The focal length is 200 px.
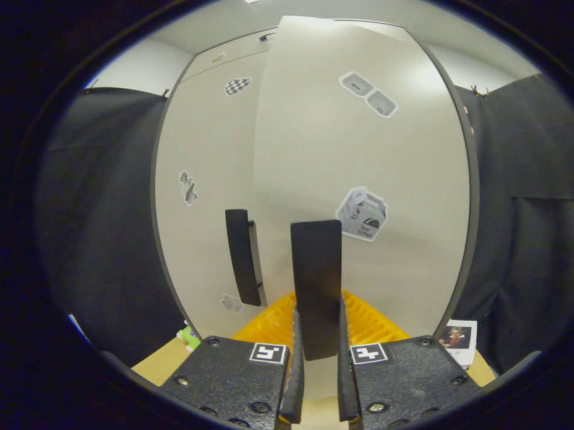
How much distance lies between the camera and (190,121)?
0.269 metres

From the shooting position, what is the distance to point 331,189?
176 millimetres

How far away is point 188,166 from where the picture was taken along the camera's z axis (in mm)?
274

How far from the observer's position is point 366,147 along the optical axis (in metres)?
0.168

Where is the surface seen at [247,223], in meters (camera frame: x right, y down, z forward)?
(-0.047, 0.011, 0.226)

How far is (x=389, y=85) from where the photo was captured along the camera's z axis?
0.497ft

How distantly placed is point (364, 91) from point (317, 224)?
177mm

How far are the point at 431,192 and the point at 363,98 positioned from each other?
14.2 centimetres

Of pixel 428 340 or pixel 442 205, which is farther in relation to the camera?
pixel 442 205

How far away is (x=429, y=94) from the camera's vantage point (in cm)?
14.4

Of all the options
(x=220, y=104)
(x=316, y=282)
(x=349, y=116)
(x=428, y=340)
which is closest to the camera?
(x=428, y=340)

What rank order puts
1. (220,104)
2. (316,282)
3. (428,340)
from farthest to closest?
(220,104) > (316,282) > (428,340)

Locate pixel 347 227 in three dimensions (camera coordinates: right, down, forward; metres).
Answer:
(0.060, 0.014, 0.182)

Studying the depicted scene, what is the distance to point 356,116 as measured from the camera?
0.163 m

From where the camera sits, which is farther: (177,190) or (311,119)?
(177,190)

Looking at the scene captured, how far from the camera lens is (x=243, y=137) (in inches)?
9.65

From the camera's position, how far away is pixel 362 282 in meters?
0.189

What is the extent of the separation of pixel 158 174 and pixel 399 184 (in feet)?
1.264

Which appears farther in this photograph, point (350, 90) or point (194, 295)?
point (194, 295)

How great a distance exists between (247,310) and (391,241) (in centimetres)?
25.9

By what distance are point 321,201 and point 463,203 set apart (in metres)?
0.177

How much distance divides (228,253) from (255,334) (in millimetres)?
196

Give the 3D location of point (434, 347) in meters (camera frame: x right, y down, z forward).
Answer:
(0.059, 0.066, 0.043)
